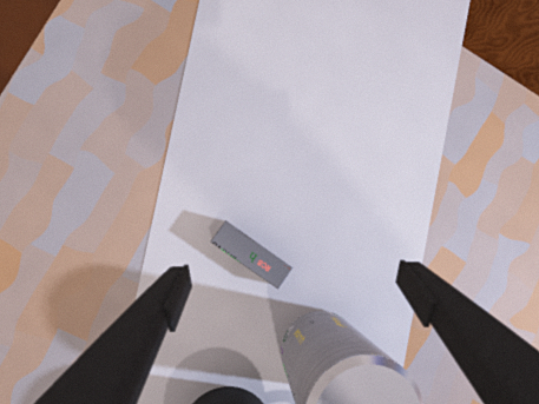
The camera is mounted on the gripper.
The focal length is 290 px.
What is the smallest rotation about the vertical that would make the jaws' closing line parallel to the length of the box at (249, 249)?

37°.

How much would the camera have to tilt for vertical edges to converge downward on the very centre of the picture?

8°.

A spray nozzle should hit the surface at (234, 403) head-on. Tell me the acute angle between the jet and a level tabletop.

1°.

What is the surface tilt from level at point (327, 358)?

90°.

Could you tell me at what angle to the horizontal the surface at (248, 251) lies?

0°.

